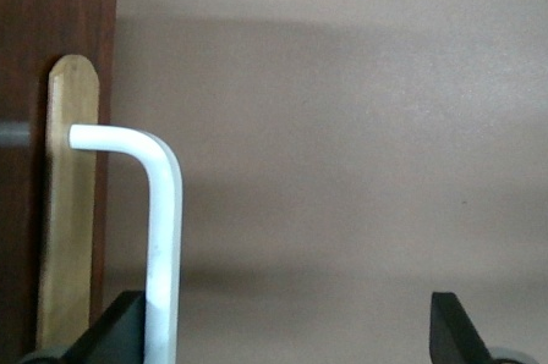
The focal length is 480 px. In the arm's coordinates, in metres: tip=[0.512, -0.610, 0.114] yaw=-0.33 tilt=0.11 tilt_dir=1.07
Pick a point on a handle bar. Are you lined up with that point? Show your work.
Handle bar: at (164, 243)
Spot straight below the gripper: (300, 245)
Offset right in the picture ≈ -0.036 m
Offset up in the picture ≈ 0.031 m
Picture right, in the arm's axes = (cos(yaw), sin(yaw)) = (cos(-0.33), sin(-0.33)) = (0.946, -0.324)
Picture up, in the arm's axes = (-sin(yaw), cos(yaw)) = (0.324, 0.946)
Move = offset right · picture right + offset up · picture up = -0.036 · (0.946, -0.324) + 0.031 · (0.324, 0.946) = (-0.024, 0.041) m
New position = tip + move = (0.512, -0.610) + (-0.024, 0.041) = (0.488, -0.569) m
Length of the move = √((-0.024)² + 0.041²) = 0.048 m
Lined up (within 0.02 m)? 0.048 ≥ 0.02, so no
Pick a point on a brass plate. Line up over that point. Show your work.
Brass plate: at (72, 194)
Spot straight below the gripper: (300, 245)
Offset right in the picture ≈ -0.067 m
Offset up in the picture ≈ 0.045 m
Picture right, in the arm's axes = (cos(yaw), sin(yaw)) = (cos(-0.33), sin(-0.33)) = (0.946, -0.324)
Picture up, in the arm's axes = (-sin(yaw), cos(yaw)) = (0.324, 0.946)
Move = offset right · picture right + offset up · picture up = -0.067 · (0.946, -0.324) + 0.045 · (0.324, 0.946) = (-0.049, 0.064) m
New position = tip + move = (0.512, -0.610) + (-0.049, 0.064) = (0.463, -0.546) m
Length of the move = √((-0.049)² + 0.064²) = 0.081 m
Already lined up (within 0.02 m)? 0.081 ≥ 0.02, so no
